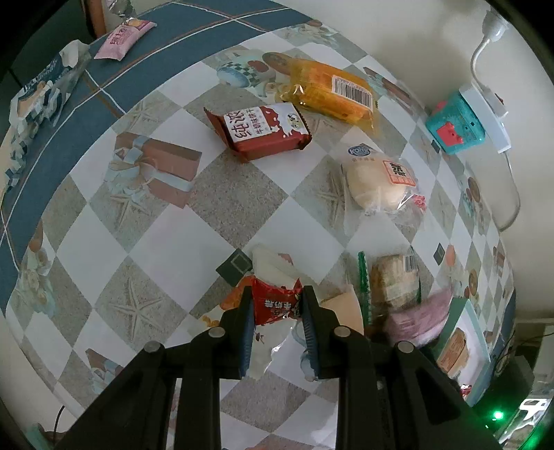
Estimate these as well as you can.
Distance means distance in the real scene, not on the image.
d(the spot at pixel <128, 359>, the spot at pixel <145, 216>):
12.4 centimetres
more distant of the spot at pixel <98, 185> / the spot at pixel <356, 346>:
The spot at pixel <98, 185>
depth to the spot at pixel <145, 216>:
14.5 centimetres
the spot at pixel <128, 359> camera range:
12.6 centimetres
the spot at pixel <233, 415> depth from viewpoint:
13.9 centimetres
